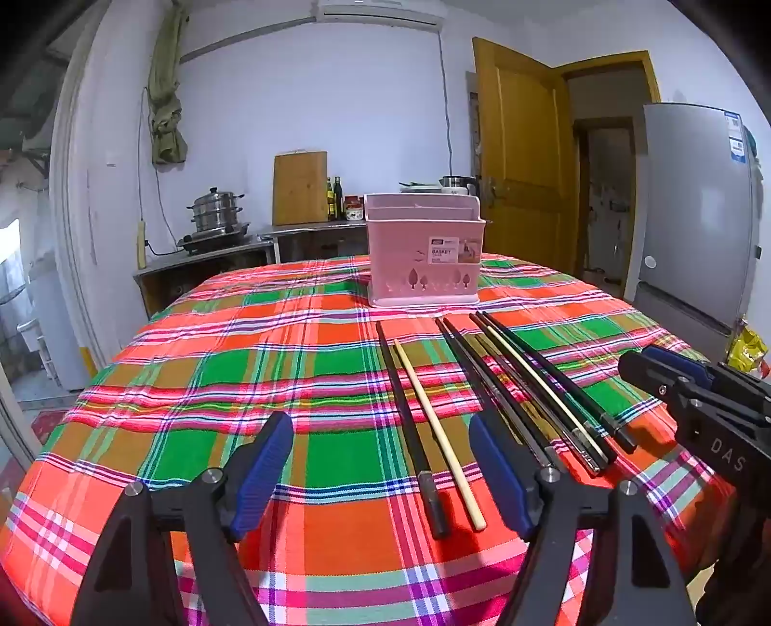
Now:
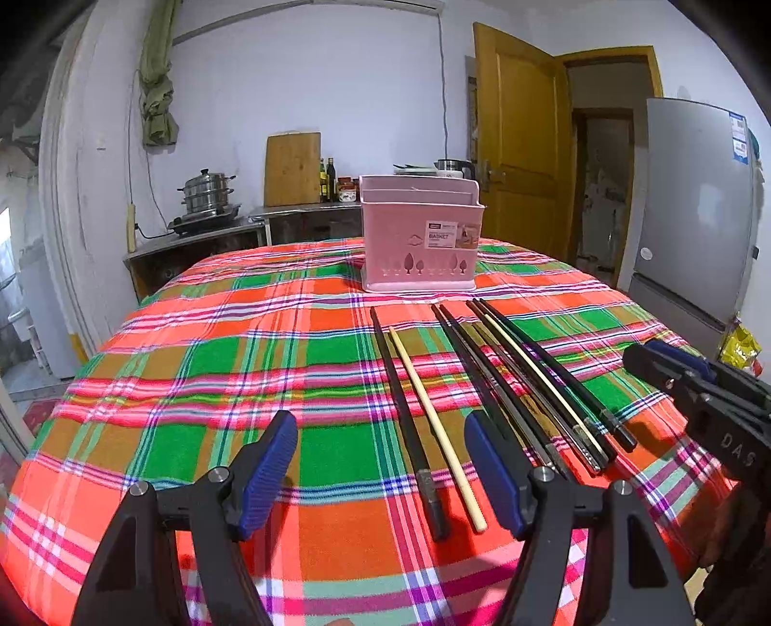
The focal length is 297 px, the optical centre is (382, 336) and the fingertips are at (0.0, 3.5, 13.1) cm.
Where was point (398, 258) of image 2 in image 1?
[402, 274]
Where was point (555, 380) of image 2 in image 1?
[556, 386]
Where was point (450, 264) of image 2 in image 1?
[453, 279]
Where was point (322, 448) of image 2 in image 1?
[327, 452]
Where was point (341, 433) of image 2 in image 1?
[346, 438]
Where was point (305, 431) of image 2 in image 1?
[312, 436]
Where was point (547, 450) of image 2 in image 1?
[546, 452]
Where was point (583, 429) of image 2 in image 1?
[583, 432]
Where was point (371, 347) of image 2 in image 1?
[376, 359]
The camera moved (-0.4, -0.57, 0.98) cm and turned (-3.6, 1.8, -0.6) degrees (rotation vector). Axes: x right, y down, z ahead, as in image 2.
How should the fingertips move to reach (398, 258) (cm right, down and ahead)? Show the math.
In image 1: (402, 274)
Lens distortion: small
Corrected for the turn = (402, 274) rotated by (3.6, -1.8, 0.6) degrees = (394, 255)
Parallax in x = 394 - 398 = -4 px, too small to triangulate
Depth ≈ 34.2 cm
Right of the camera ≈ 1.9 cm
Down from the camera ≈ -9.3 cm
From the fingertips = (right, down, depth) - fingertips = (1.9, -9.3, 34.2) - (0.0, 3.5, 13.1) = (1.9, -12.8, 21.1) cm
Between the fingers? no
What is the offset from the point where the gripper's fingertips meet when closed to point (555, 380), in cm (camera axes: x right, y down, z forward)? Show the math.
In image 1: (556, 386)
Lens distortion: large, but it mostly cancels out here
Corrected for the turn = (556, 386) rotated by (3.6, -1.8, 0.6) degrees = (542, 368)
Parallax in x = 542 - 555 = -13 px
Pixels from centre = 542 - 382 = 160 px
Depth = (focal length × move right - pixels from centre × move ahead) / parallax = (297 × (-0.4) - 160 × 0.98) / (-13) = (-118.8 - 156.8) / (-13) = -275.6 / (-13) = 21.2 cm
Right of the camera ≈ 14.3 cm
Down from the camera ≈ 3.6 cm
From the fingertips = (right, down, depth) - fingertips = (14.3, 3.6, 21.2) - (0.0, 3.5, 13.1) = (14.3, 0.1, 8.1) cm
Between the fingers? no
